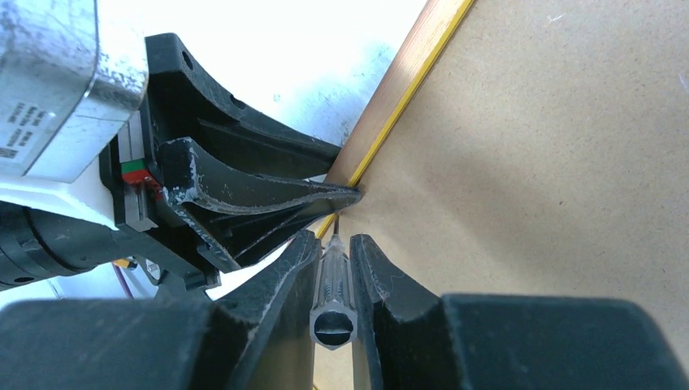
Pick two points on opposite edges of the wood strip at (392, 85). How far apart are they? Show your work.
Actual size: about 1.7 cm
Edge pixels: (382, 79), (410, 97)
Size in pixels = sqrt((410 - 382)^2 + (97 - 79)^2) = 33 px
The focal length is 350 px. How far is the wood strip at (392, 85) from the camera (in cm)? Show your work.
Distance from the camera = focal length * actual size / size in pixels = 350 * 1.7 / 33 = 18.0 cm
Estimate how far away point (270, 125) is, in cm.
17.6
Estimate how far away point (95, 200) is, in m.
0.098
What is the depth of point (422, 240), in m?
0.202
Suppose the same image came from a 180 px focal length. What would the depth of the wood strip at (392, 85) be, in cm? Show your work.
Distance from the camera = focal length * actual size / size in pixels = 180 * 1.7 / 33 = 9.3 cm
